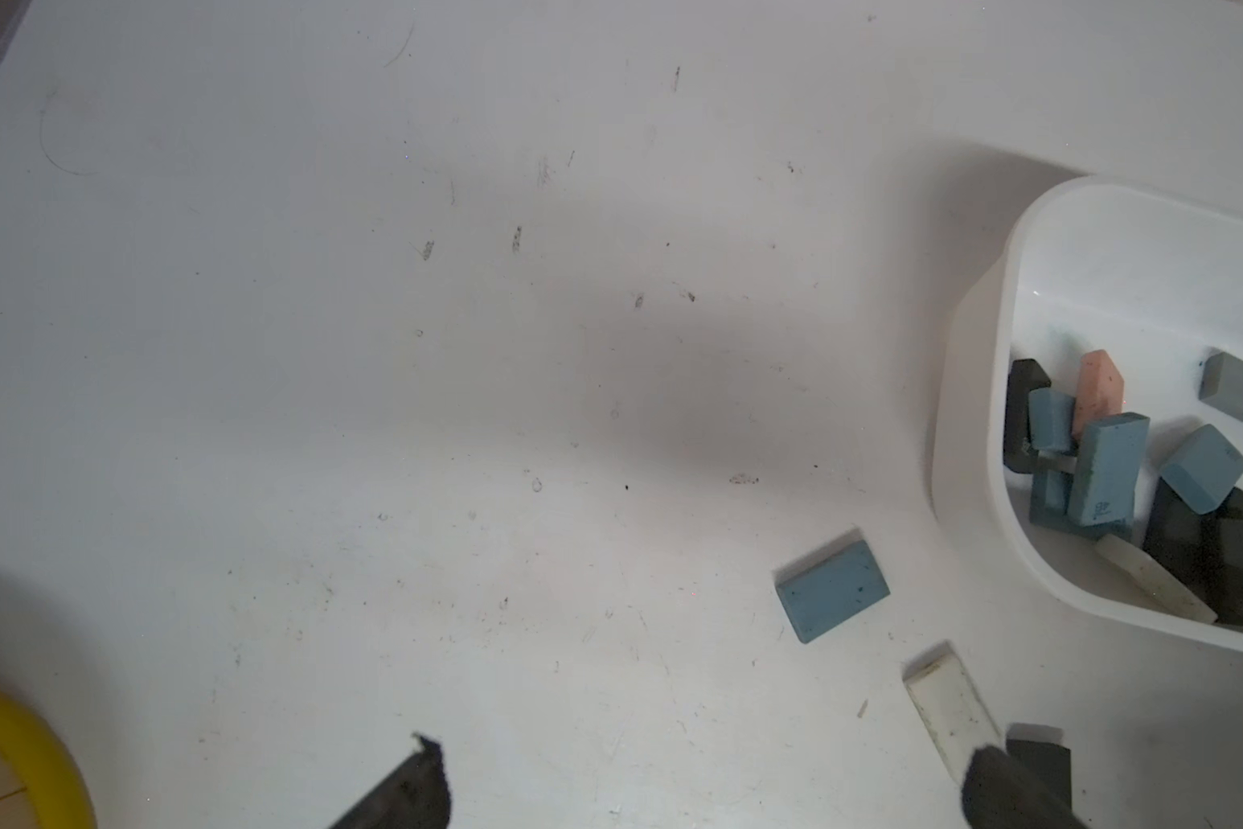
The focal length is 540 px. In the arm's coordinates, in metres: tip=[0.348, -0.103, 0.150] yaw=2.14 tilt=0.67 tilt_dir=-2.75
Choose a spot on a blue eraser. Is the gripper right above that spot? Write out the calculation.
Blue eraser: pixel (827, 593)
Spot straight below the gripper: (654, 660)
Error right in the image ~ 0.073 m
Error up in the image ~ 0.026 m
Image right, in the arm's axes = (cos(yaw), sin(yaw)) = (cos(2.14), sin(2.14)) = (-0.539, 0.842)
Image up, in the arm's axes = (-sin(yaw), cos(yaw)) = (-0.842, -0.539)
Move = error right * image right + error up * image up = 0.073 * (-0.539, 0.842) + 0.026 * (-0.842, -0.539) = (-0.061, 0.047) m
Goal = tip + move = (0.348, -0.103) + (-0.061, 0.047) = (0.287, -0.056) m
Length of the move = sqrt((-0.061)**2 + 0.047**2) = 0.077 m
Lined up (within 0.02 m)? 0.077 >= 0.02, so no
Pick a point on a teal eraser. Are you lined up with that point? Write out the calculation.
Teal eraser: pixel (1203, 469)
Spot straight below the gripper: (654, 660)
Error right in the image ~ 0.250 m
Error up in the image ~ 0.077 m
Image right, in the arm's axes = (cos(yaw), sin(yaw)) = (cos(2.14), sin(2.14)) = (-0.539, 0.842)
Image up, in the arm's axes = (-sin(yaw), cos(yaw)) = (-0.842, -0.539)
Move = error right * image right + error up * image up = 0.250 * (-0.539, 0.842) + 0.077 * (-0.842, -0.539) = (-0.200, 0.169) m
Goal = tip + move = (0.348, -0.103) + (-0.200, 0.169) = (0.148, 0.066) m
Length of the move = sqrt((-0.200)**2 + 0.169**2) = 0.262 m
Lined up (within 0.02 m)? 0.262 >= 0.02, so no
